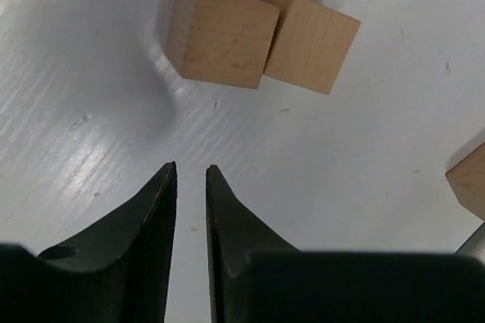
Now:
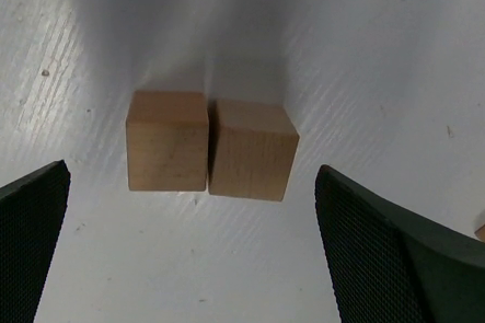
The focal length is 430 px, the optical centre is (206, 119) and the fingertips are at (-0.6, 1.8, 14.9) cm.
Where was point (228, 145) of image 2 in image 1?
[296, 18]
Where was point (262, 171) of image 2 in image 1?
[319, 54]
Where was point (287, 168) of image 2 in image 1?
[342, 54]
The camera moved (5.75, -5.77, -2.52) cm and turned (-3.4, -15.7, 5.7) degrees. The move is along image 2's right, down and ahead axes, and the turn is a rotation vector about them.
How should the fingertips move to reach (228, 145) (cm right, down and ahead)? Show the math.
Match in image 1: (296, 18)
Lens distortion: small
Corrected for the turn = (296, 18) rotated by (3.4, 15.7, -5.7) degrees = (419, -37)
Parallax in x = 419 - 228 = 191 px
Pixels from centre = 419 - 206 = 213 px
Depth = (focal length × move right - pixels from centre × move ahead) / parallax = (430 × 5.75 - 213 × (-2.52)) / 191 = (2472.5 - (-536.76)) / 191 = 3009.26 / 191 = 15.8 cm
Right of the camera = (x - centre x) × depth / focal length = (228 - 206) × 15.8 / 430 = 0.8 cm
Down from the camera = (y - centre y) × depth / focal length = (145 - 119) × 15.8 / 430 = 1.0 cm
From the fingertips = (right, down, depth) - fingertips = (0.8, 1.0, 15.8) - (-0.6, 1.8, 14.9) = (1.4, -0.8, 0.9) cm
Would closing now pinch that exact spot? maybe
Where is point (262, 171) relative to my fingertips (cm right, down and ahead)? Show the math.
Match in image 1: (319, 54)
Lens distortion: small
Corrected for the turn = (319, 54) rotated by (3.4, 15.7, -5.7) degrees = (451, -1)
Parallax in x = 451 - 262 = 189 px
Pixels from centre = 451 - 206 = 245 px
Depth = (focal length × move right - pixels from centre × move ahead) / parallax = (430 × 5.75 - 245 × (-2.52)) / 189 = (2472.5 - (-617.4)) / 189 = 3089.9 / 189 = 16.3 cm
Right of the camera = (x - centre x) × depth / focal length = (262 - 206) × 16.3 / 430 = 2.1 cm
Down from the camera = (y - centre y) × depth / focal length = (171 - 119) × 16.3 / 430 = 2.0 cm
From the fingertips = (right, down, depth) - fingertips = (2.1, 2.0, 16.3) - (-0.6, 1.8, 14.9) = (2.7, 0.2, 1.4) cm
Would closing now pinch that exact spot? maybe
